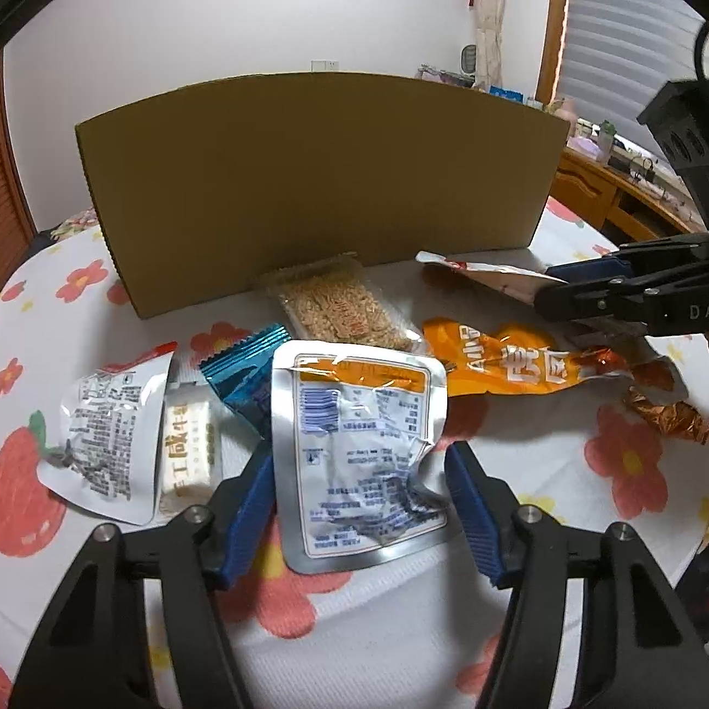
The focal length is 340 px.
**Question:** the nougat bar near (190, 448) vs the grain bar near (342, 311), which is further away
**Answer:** The grain bar.

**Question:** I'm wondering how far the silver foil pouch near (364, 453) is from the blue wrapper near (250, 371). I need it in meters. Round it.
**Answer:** 0.05 meters.

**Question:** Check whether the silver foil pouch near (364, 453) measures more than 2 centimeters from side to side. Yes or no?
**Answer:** Yes.

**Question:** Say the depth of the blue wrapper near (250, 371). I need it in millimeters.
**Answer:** 119 millimeters.

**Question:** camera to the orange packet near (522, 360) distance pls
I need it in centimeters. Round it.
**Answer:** 14 centimeters.

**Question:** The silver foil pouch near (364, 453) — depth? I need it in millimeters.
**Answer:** 111 millimeters.

